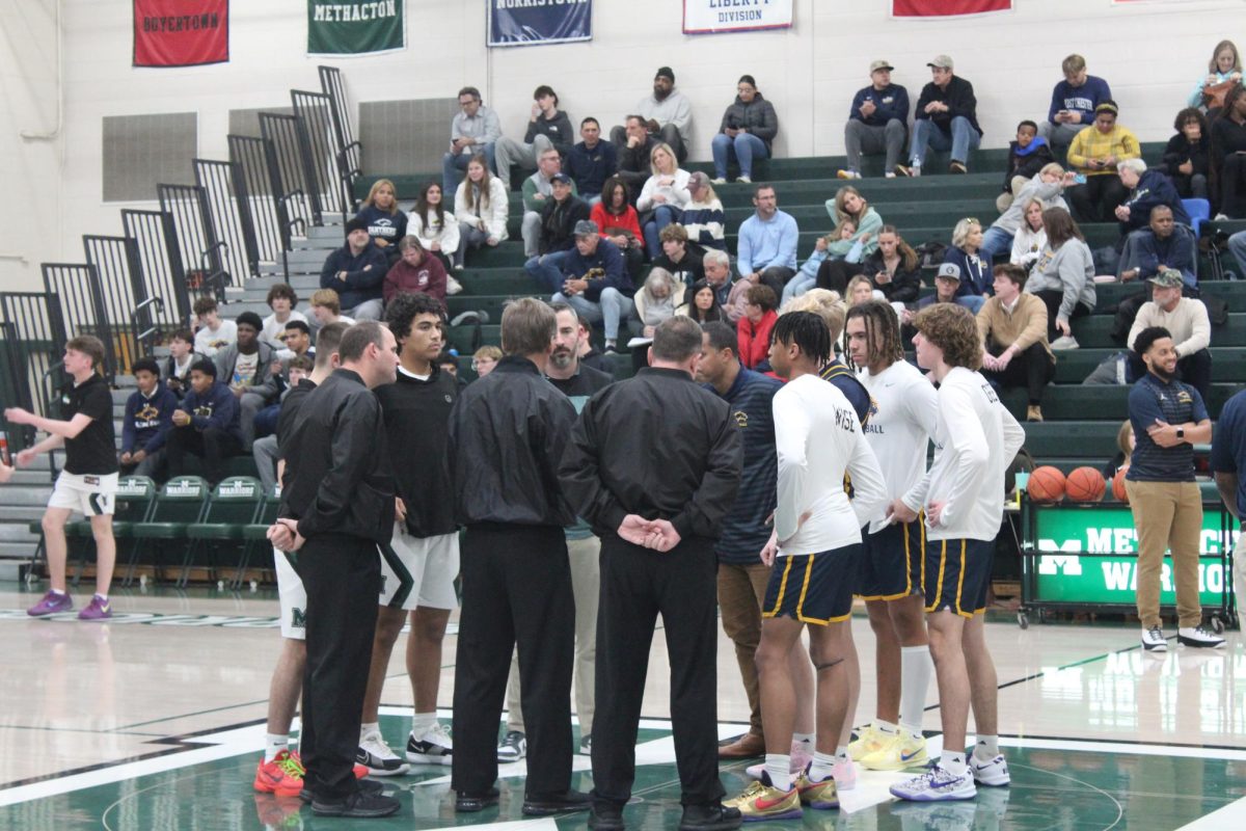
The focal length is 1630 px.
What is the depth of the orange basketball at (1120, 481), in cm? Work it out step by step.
Edges: (1122, 465), (1121, 502)
True size ≈ 27.2 cm
Size in the image = √((1122 - 1121)² + (502 - 465)²) = 37 px
Distance = focal length × true size / size in the image = 1630 × 27.2 / 37 = 1198.3 cm
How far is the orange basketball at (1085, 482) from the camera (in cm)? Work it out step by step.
Edges: (1065, 484), (1106, 484)
True size ≈ 30.1 cm
Size in the image = 1106 - 1065 = 41 px
Distance = focal length × true size / size in the image = 1630 × 30.1 / 41 = 1196.7 cm
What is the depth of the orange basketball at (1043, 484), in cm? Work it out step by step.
Edges: (1026, 484), (1065, 484)
True size ≈ 29.0 cm
Size in the image = 1065 - 1026 = 39 px
Distance = focal length × true size / size in the image = 1630 × 29.0 / 39 = 1212.1 cm
